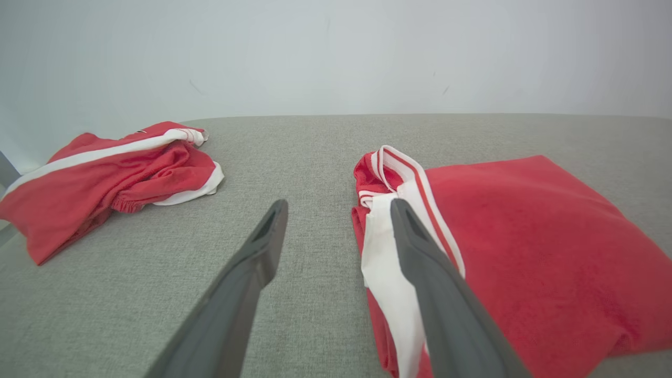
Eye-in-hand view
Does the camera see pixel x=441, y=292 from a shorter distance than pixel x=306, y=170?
Yes.
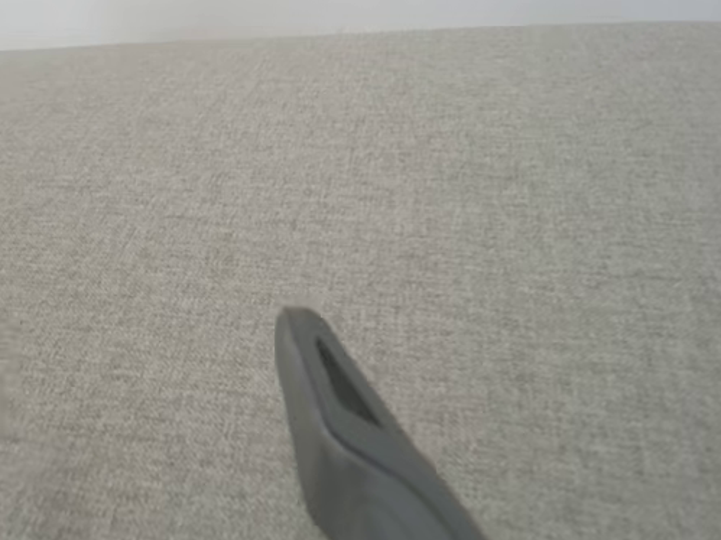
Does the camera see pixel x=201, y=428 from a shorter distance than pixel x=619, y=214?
Yes.
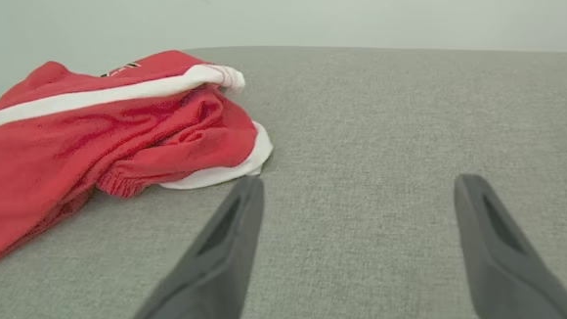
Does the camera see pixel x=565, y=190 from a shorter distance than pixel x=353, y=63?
Yes.
